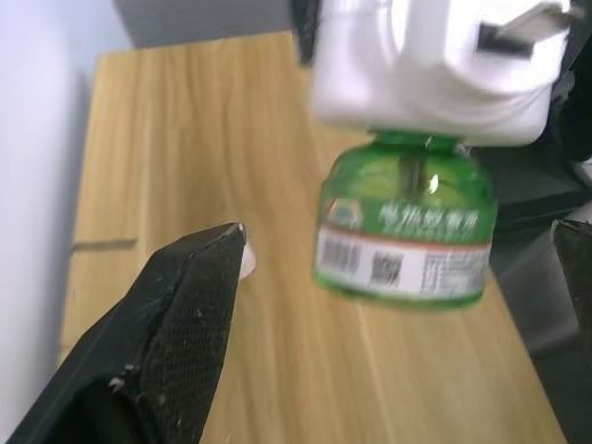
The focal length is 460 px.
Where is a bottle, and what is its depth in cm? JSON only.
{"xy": [408, 224], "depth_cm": 9.0}
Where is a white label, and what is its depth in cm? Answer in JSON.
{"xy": [406, 263], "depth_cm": 9.0}
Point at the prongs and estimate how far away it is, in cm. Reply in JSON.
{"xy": [534, 25], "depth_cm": 7.0}
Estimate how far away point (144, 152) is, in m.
0.34
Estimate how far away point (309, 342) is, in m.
0.27
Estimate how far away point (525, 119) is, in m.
0.09
